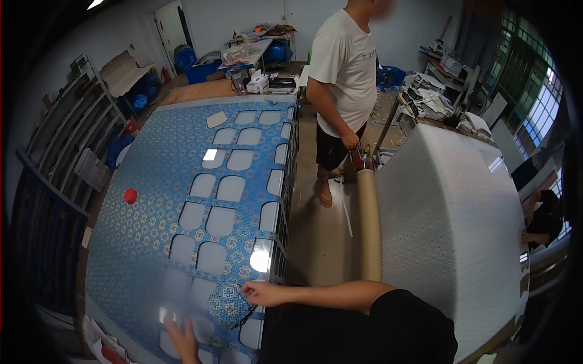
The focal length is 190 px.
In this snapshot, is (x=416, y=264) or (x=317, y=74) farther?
(x=416, y=264)

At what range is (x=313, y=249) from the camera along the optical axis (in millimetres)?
1505

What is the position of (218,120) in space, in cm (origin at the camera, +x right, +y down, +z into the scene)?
(-42.9, -34.4, 99.9)

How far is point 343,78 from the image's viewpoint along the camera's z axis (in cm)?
73.1

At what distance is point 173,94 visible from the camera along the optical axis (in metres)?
1.324

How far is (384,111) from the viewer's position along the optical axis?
2.255 m

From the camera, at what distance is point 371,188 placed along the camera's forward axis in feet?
4.727

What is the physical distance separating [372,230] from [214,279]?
1148 mm

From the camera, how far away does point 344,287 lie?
383 mm

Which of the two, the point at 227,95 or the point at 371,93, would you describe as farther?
the point at 227,95

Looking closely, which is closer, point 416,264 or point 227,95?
point 416,264

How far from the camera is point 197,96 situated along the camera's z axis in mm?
1180

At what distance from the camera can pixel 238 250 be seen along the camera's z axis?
0.637 m

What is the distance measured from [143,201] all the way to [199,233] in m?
0.441

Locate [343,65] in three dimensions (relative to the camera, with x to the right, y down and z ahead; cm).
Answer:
(21.6, -48.2, 66.0)

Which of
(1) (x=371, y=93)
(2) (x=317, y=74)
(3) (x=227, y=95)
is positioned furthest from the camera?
(3) (x=227, y=95)

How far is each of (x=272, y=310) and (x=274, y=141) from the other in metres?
0.747

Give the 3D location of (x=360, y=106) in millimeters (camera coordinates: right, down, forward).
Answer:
(350, -373, 850)

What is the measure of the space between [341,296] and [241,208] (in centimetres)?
50.4

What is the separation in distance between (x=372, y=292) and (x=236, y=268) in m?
0.468

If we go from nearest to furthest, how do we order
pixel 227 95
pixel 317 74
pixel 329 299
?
pixel 329 299 < pixel 317 74 < pixel 227 95

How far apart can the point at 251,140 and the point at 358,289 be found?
2.608 ft

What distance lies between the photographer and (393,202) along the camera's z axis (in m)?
1.182
